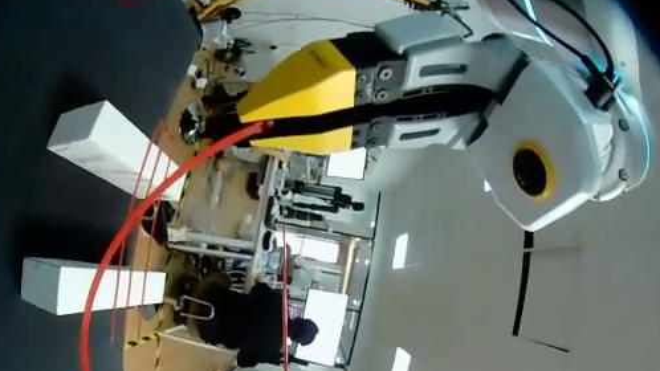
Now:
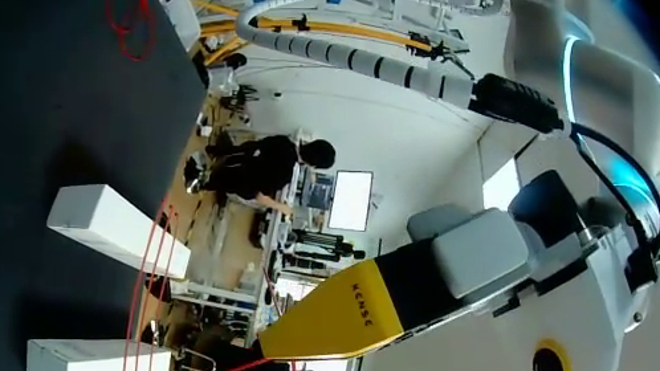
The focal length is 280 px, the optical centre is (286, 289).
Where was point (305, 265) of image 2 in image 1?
[303, 217]
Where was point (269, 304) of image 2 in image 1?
[267, 249]
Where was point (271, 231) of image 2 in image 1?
[267, 178]
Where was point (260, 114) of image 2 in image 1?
[255, 67]
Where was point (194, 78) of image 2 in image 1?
[188, 23]
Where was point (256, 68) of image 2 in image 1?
[251, 21]
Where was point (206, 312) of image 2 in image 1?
[204, 262]
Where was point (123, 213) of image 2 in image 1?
[121, 127]
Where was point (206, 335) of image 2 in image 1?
[204, 283]
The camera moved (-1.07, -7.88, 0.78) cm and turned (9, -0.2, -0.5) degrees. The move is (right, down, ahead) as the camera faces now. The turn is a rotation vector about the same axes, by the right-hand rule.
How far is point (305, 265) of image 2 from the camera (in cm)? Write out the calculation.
Match in image 1: (303, 217)
Lens distortion: small
Without the rotation = (303, 217) rotated by (-9, 0.2, 0.5) degrees = (304, 263)
Shift in y = 263 − 265 = -2 px, too small to triangulate
Depth ≈ 545.0 cm
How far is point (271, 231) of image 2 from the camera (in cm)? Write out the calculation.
Match in image 1: (267, 178)
Lens distortion: too large to triangulate
Depth ≈ 200.7 cm
